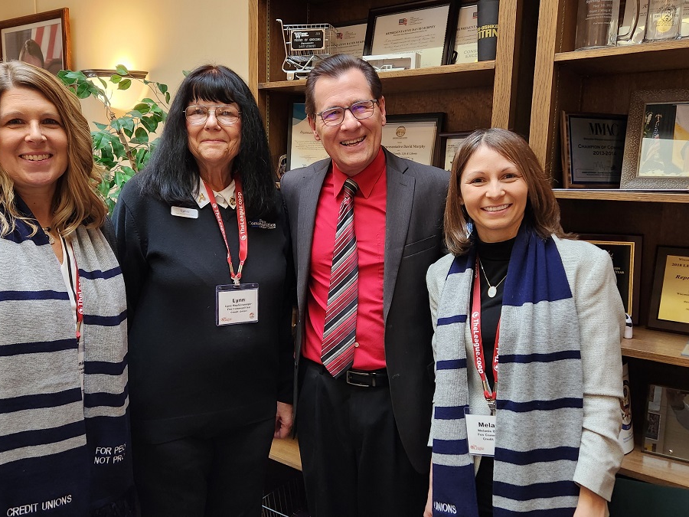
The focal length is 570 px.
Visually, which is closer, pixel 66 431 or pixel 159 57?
pixel 66 431

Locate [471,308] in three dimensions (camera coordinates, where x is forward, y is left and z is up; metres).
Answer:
(1.46, -0.32, -0.13)

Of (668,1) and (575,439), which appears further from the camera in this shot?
(668,1)

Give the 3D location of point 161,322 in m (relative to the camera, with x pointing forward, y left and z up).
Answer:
(1.54, 0.50, -0.18)

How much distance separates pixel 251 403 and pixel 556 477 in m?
0.81

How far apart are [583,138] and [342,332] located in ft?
3.25

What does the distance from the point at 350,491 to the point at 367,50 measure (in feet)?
5.44

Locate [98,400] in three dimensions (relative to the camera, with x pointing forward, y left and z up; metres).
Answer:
(1.38, 0.61, -0.35)

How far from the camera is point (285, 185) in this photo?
1.89 meters

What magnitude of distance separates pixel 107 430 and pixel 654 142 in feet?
5.93

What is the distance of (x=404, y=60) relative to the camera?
6.74ft

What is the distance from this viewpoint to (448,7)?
2132 millimetres

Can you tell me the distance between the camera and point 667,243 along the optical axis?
1970mm

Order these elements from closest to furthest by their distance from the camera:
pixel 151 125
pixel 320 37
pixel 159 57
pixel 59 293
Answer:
pixel 59 293 → pixel 320 37 → pixel 151 125 → pixel 159 57

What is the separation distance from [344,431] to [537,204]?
2.69ft

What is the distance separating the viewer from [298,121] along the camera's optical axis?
2.40 m

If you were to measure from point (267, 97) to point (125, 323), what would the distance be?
1.22 meters

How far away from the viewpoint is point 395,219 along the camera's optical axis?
1641 mm

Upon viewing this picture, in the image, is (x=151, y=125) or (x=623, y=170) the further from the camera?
(x=151, y=125)

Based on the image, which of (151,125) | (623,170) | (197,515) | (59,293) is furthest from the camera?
(151,125)

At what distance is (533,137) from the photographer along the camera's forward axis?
1782 mm

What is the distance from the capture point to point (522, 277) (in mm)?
1395

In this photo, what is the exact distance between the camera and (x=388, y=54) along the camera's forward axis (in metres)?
2.10
